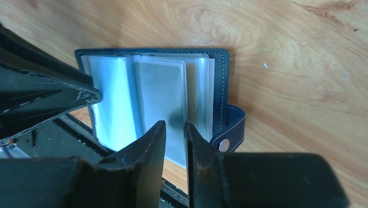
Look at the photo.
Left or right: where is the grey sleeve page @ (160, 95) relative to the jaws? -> Going by the photo, left.
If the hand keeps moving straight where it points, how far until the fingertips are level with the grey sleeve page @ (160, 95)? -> 24 mm in the pointing direction.
